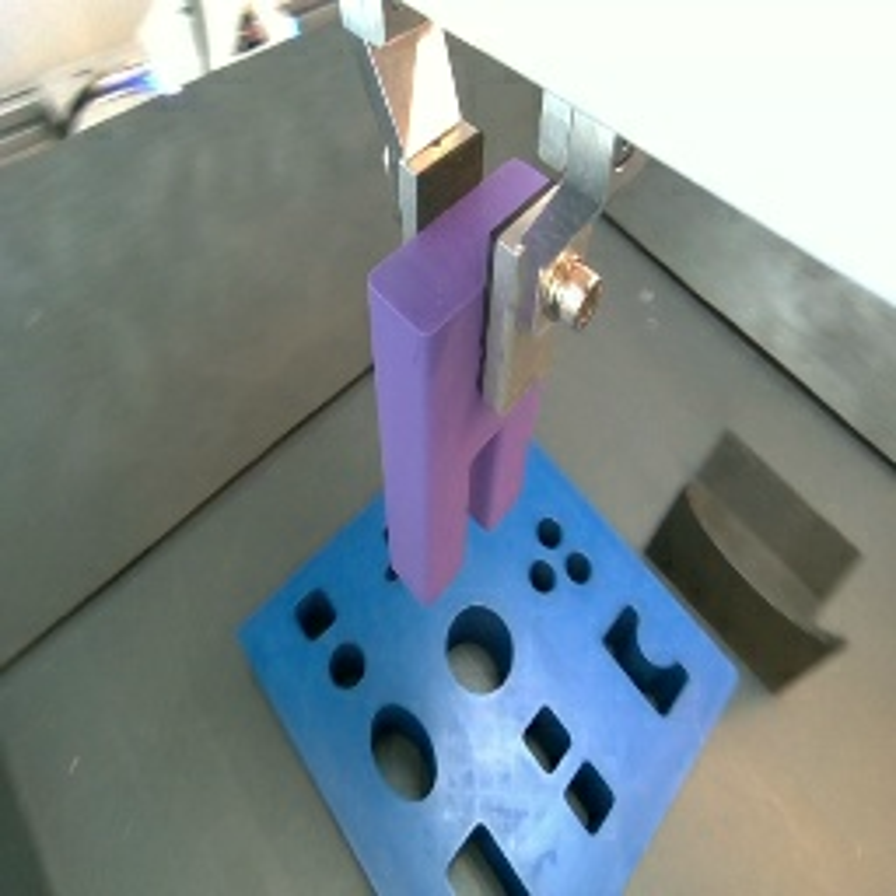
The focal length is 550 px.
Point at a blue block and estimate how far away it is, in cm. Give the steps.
Location: (579, 701)
Edges: (344, 830), (645, 568)
Size in pixels = sqrt((645 - 344)^2 + (830 - 568)^2) = 399 px
Physical size ≈ 22.8 cm
Distance from the camera = focal length * physical size / size in pixels = 550 * 22.8 / 399 = 31.4 cm
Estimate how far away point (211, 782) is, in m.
0.343
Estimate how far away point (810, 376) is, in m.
0.518
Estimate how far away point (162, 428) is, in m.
0.400
